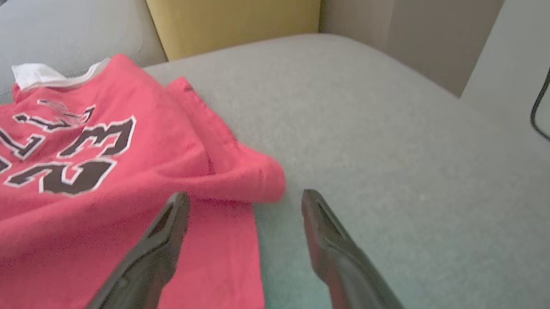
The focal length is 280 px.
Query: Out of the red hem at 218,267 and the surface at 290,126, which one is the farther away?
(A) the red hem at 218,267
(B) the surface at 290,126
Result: B
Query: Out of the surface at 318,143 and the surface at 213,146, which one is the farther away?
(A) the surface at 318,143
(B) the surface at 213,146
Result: A
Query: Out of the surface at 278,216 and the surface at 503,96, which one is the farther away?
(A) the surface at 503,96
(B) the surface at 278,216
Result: A
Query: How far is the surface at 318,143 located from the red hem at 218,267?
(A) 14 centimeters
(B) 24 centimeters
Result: A
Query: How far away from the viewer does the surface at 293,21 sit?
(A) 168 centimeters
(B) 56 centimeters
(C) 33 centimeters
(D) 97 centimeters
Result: B
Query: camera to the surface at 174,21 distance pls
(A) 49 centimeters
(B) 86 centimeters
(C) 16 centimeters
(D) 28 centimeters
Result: A
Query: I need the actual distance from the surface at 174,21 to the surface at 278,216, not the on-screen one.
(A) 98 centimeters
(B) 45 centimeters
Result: B
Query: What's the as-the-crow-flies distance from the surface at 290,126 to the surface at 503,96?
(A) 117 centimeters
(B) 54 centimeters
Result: B
